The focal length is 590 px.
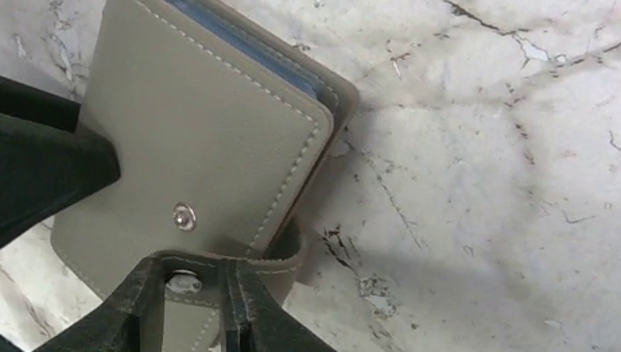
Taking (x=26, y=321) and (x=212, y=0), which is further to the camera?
(x=26, y=321)

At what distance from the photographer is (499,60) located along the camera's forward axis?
5.29 inches

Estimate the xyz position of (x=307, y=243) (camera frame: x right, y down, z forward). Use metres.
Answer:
(-0.001, 0.019, 0.169)

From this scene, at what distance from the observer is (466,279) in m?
0.153

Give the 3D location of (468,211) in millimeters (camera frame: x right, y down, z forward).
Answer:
(37, 9, 147)

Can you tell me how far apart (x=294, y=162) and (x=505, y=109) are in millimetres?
48

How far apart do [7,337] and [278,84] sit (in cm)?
21.6

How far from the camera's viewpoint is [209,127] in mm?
150

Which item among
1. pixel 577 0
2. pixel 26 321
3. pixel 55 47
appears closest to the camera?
pixel 577 0

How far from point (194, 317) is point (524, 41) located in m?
0.113

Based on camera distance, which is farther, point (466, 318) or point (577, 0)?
point (466, 318)

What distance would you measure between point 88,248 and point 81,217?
0.036 ft

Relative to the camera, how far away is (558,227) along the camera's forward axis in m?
0.140

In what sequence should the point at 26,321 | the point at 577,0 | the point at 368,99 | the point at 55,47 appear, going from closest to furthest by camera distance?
the point at 577,0
the point at 368,99
the point at 55,47
the point at 26,321

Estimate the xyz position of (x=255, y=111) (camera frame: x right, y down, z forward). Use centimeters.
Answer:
(-1.4, -1.6, 14.2)

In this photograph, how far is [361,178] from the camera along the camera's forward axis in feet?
0.514

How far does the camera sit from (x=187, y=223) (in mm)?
163

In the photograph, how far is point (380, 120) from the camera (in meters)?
0.150

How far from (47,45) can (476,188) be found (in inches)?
5.80

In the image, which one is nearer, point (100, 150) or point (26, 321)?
point (100, 150)

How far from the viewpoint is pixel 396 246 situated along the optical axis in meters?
0.158

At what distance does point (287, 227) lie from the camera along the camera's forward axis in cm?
16.6

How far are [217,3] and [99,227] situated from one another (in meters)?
0.081
